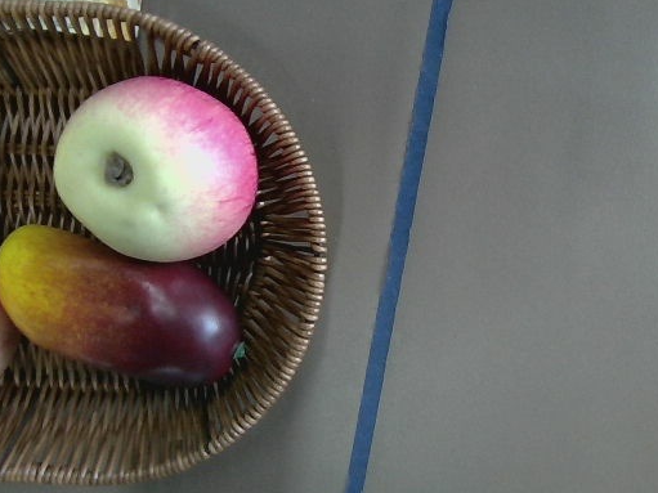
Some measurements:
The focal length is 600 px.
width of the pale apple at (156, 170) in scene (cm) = 8.0
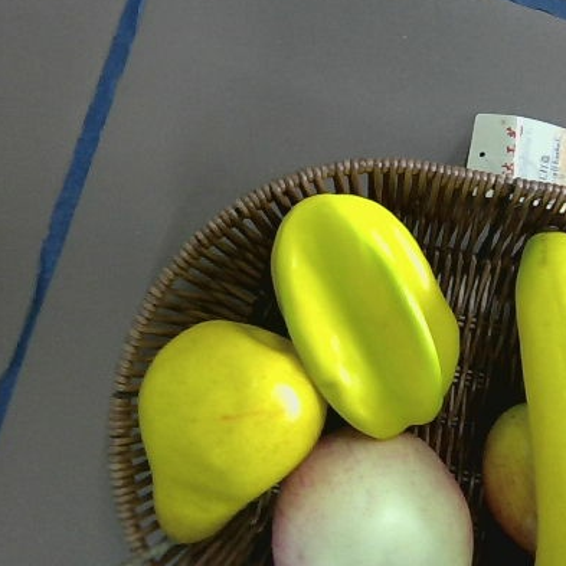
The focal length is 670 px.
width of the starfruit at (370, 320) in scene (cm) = 6.2
